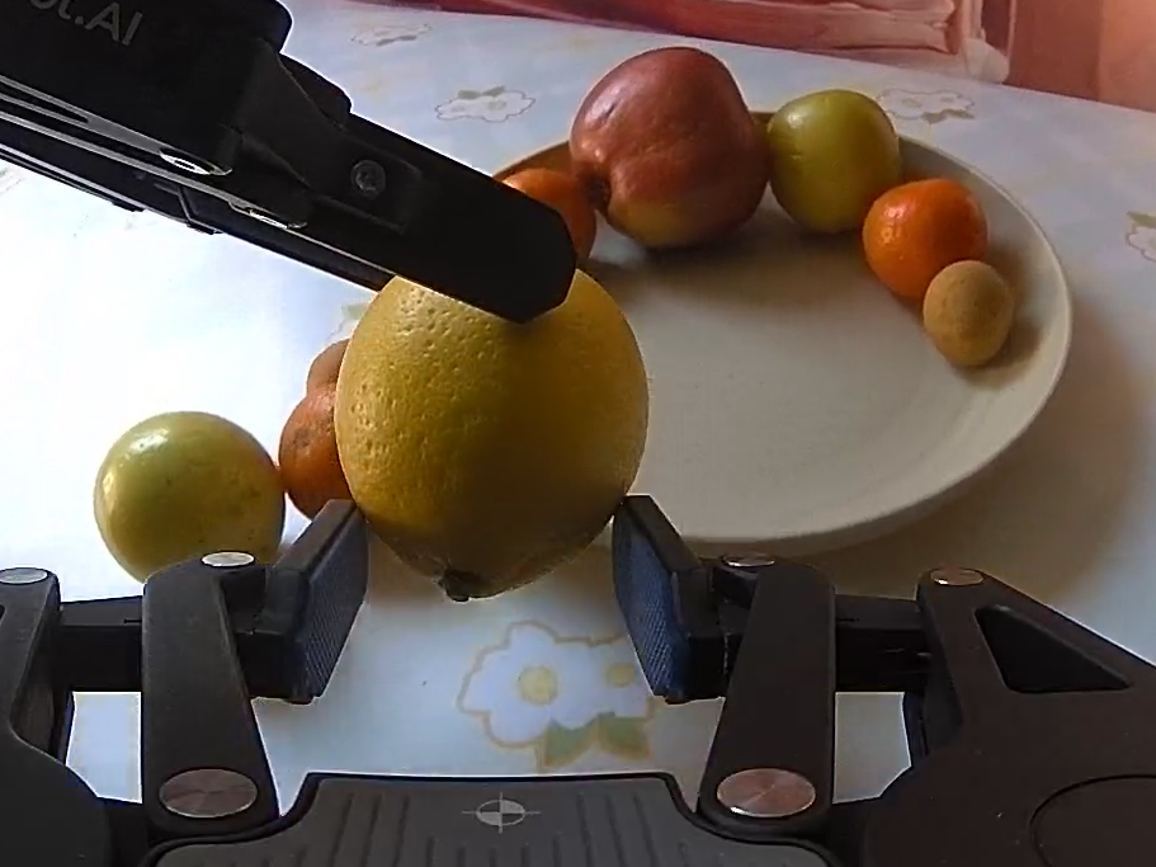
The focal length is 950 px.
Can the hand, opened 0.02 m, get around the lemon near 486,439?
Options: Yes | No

No

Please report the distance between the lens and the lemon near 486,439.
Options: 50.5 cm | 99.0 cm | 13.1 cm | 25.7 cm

13.1 cm

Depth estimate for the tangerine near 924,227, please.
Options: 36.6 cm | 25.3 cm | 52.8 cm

25.3 cm

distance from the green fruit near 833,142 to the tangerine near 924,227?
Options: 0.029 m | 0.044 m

0.044 m

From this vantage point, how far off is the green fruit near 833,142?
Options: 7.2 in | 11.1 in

11.1 in

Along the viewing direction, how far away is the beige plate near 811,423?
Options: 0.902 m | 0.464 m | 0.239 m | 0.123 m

0.239 m

